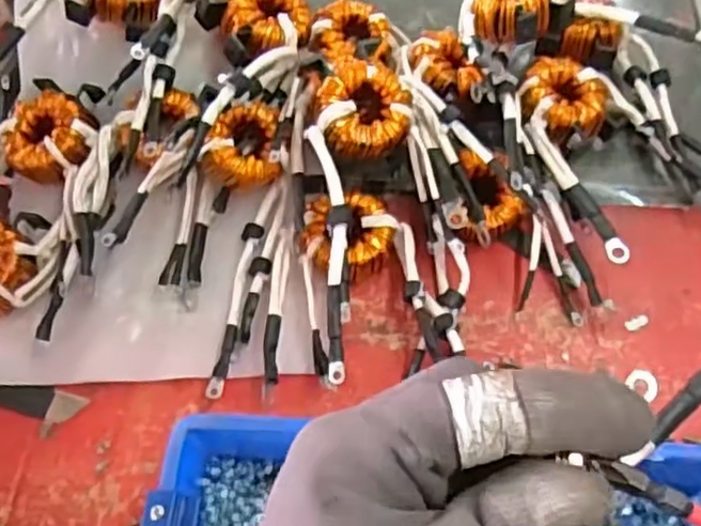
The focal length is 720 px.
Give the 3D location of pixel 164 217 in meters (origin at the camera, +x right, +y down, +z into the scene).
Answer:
(-0.171, -0.042, 0.668)

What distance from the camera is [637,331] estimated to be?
601mm

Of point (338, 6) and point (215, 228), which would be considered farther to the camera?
point (338, 6)

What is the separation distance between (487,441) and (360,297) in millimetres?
450

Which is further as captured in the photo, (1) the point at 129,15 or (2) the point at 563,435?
(1) the point at 129,15

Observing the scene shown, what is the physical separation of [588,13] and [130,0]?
0.424m

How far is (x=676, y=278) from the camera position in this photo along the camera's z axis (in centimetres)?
61.8

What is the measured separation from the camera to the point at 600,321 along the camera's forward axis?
0.606m

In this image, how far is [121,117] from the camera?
0.638 metres

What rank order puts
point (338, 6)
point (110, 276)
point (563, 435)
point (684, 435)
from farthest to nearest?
point (338, 6) > point (110, 276) > point (684, 435) > point (563, 435)

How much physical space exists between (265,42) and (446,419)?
521 millimetres

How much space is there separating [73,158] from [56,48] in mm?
128

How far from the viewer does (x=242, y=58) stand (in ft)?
2.038

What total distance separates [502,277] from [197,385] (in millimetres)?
277

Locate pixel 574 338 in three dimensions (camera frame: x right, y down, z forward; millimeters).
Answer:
(187, 63, 598)

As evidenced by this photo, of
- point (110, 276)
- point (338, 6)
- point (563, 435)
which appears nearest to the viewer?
point (563, 435)

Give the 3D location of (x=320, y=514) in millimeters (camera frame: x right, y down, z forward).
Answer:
(-7, 59, 170)

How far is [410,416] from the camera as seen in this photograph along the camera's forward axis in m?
0.182

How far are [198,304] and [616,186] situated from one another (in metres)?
0.396

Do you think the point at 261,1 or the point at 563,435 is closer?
the point at 563,435

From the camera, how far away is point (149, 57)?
0.635m

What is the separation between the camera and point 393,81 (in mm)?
597

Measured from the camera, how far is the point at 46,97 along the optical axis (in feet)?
2.161
